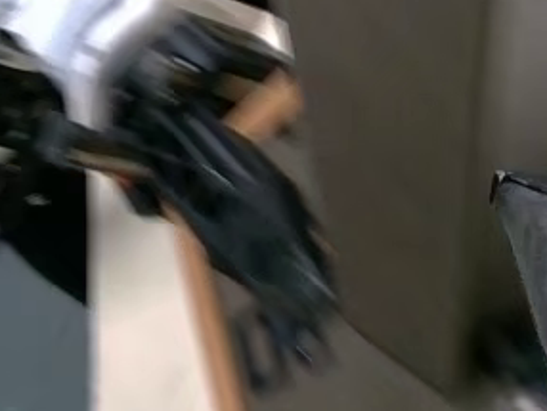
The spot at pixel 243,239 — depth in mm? 190
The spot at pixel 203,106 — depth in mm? 214
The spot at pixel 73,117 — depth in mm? 242
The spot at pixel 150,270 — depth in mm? 398
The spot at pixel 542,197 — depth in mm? 98
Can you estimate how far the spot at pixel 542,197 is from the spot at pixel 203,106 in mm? 130
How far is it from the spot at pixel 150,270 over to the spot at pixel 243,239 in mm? 218
